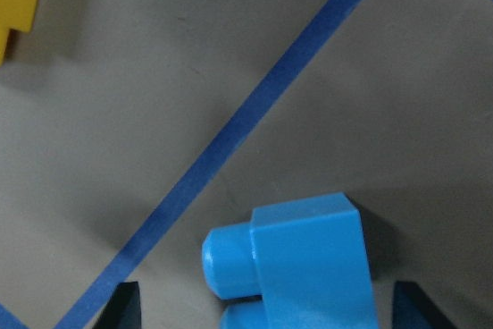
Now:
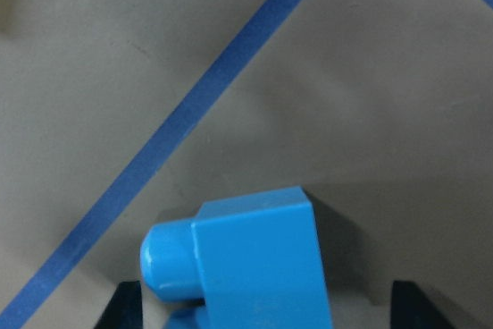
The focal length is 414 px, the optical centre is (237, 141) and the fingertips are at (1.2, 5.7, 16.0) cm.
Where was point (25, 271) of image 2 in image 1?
[92, 270]
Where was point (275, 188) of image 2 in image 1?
[320, 194]
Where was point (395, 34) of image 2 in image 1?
[431, 50]
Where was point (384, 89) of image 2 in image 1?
[421, 102]
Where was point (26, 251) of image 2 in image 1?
[92, 253]
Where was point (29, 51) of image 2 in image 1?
[94, 73]
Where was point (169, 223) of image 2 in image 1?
[227, 227]
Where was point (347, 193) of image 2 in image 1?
[387, 198]
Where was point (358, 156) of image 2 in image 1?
[397, 164]
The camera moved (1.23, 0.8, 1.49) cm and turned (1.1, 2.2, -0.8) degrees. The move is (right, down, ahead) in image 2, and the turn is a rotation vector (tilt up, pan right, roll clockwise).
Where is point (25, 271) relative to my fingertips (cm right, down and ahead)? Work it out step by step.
Match in image 1: (92, 270)
Lens distortion: small
Corrected for the turn = (92, 270) rotated by (-1.1, -2.2, 0.8) degrees = (71, 279)
Parallax in x = 71 - 25 = 46 px
Pixels from centre = 71 - 237 = -166 px
Depth = (focal length * move right - pixels from centre * move ahead) / parallax = (414 * 1.23 - (-166) * 1.49) / 46 = (509.22 - (-247.34)) / 46 = 756.56 / 46 = 16.4 cm
Right of the camera = (x - centre x) * depth / focal length = (25 - 237) * 16.4 / 414 = -8.4 cm
Down from the camera = (y - centre y) * depth / focal length = (271 - 141) * 16.4 / 414 = 5.1 cm
Offset = (right, down, depth) - fingertips = (-8.4, 5.1, 16.4) - (1.2, 5.7, 16.0) = (-9.6, -0.6, 0.4) cm
Would closing now pinch that exact spot? no
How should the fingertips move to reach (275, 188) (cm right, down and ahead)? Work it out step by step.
Match in image 1: (320, 194)
Lens distortion: small
Corrected for the turn = (320, 194) rotated by (-1.1, -2.2, 0.8) degrees = (303, 203)
Parallax in x = 303 - 275 = 28 px
Pixels from centre = 303 - 237 = 66 px
Depth = (focal length * move right - pixels from centre * move ahead) / parallax = (414 * 1.23 - 66 * 1.49) / 28 = (509.22 - 98.34) / 28 = 410.88 / 28 = 14.7 cm
Right of the camera = (x - centre x) * depth / focal length = (275 - 237) * 14.7 / 414 = 1.3 cm
Down from the camera = (y - centre y) * depth / focal length = (188 - 141) * 14.7 / 414 = 1.7 cm
Offset = (right, down, depth) - fingertips = (1.3, 1.7, 14.7) - (1.2, 5.7, 16.0) = (0.1, -4.0, -1.3) cm
Would closing now pinch that exact spot? no
